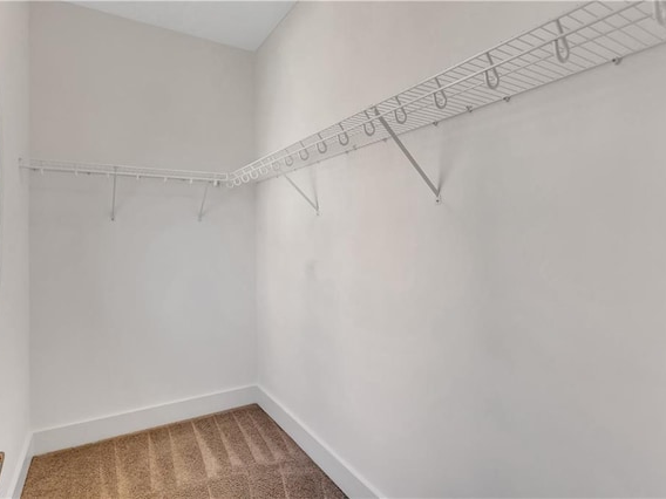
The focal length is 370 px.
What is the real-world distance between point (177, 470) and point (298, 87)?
93.1 inches

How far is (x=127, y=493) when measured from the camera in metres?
1.91

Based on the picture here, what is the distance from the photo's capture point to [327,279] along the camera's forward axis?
6.80ft

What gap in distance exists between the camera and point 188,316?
2.70 metres

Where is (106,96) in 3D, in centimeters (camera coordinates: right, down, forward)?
(-149, -100, 241)

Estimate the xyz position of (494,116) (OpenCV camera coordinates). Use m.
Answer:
(0.51, -0.43, 1.21)

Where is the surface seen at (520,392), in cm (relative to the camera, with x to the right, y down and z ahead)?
(57, 44, 115)

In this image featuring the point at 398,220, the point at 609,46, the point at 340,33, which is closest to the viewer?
the point at 609,46

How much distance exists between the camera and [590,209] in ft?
3.23

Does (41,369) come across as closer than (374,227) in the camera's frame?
No

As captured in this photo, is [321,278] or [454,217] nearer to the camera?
[454,217]

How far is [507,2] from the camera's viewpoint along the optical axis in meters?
1.15

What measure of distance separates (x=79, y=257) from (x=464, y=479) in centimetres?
243

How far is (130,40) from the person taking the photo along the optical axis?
2495 mm

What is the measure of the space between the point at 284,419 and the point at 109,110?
7.74 ft

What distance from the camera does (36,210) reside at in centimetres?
222

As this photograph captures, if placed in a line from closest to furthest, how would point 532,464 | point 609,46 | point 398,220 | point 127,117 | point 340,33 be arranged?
point 609,46 < point 532,464 < point 398,220 < point 340,33 < point 127,117

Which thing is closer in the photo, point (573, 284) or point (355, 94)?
point (573, 284)

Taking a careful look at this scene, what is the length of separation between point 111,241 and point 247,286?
100cm

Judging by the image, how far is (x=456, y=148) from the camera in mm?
1333

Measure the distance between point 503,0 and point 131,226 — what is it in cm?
240

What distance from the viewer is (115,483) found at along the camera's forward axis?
199 centimetres

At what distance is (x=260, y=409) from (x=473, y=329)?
6.81 feet
